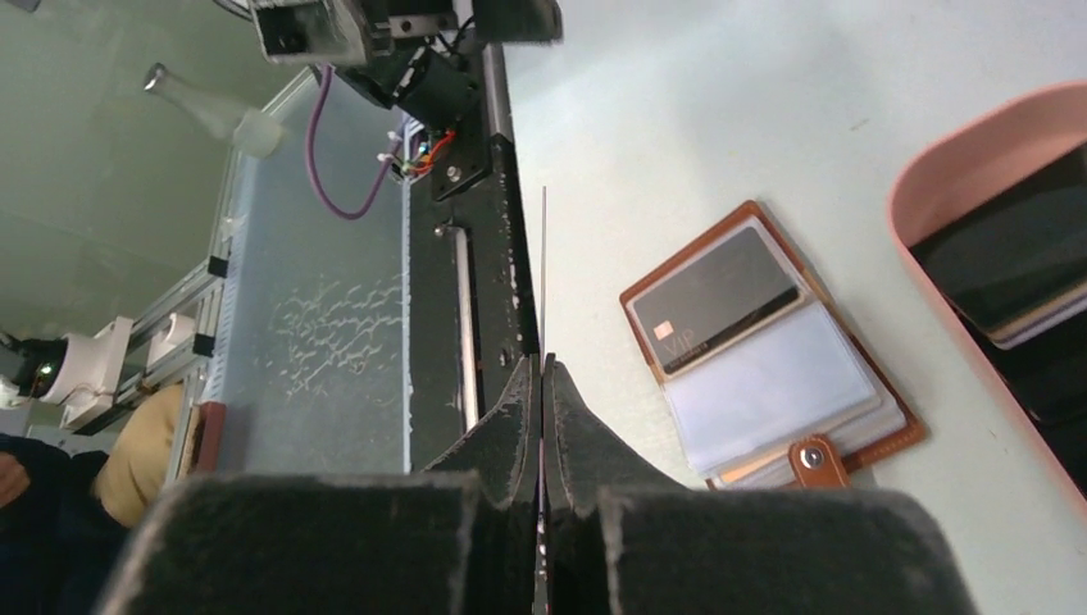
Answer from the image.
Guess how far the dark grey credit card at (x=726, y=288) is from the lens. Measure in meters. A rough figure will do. 0.32
